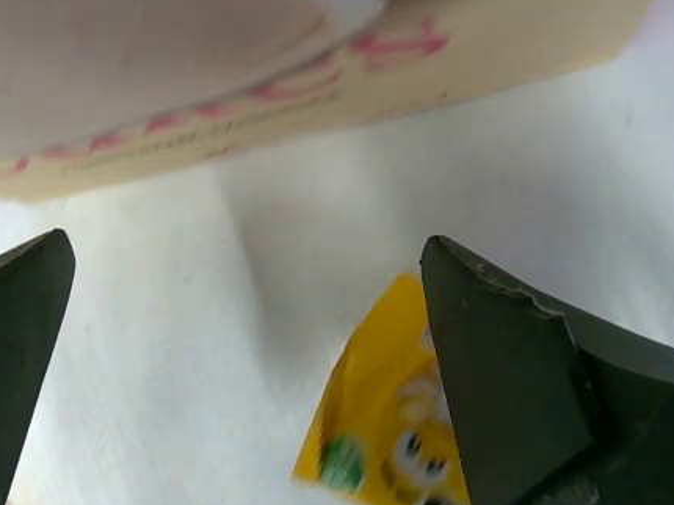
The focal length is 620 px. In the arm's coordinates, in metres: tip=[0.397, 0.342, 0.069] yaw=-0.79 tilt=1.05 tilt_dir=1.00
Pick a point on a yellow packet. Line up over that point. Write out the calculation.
Yellow packet: pixel (381, 443)
Going straight down, the gripper lands at: (302, 252)
Error right in the picture ≈ 0.028 m
Error up in the picture ≈ -0.050 m
Picture right, in the arm's axes = (cos(yaw), sin(yaw)) = (cos(-0.79), sin(-0.79)) = (0.704, -0.710)
Picture up, in the arm's axes = (-sin(yaw), cos(yaw)) = (0.710, 0.704)
Move = error right · picture right + error up · picture up = 0.028 · (0.704, -0.710) + (-0.050) · (0.710, 0.704) = (-0.016, -0.055) m
New position = tip + move = (0.397, 0.342) + (-0.016, -0.055) = (0.381, 0.287) m
Length of the move = √((-0.016)² + (-0.055)²) = 0.057 m
Lined up before moving (within 0.02 m)? 0.057 ≥ 0.02, so no
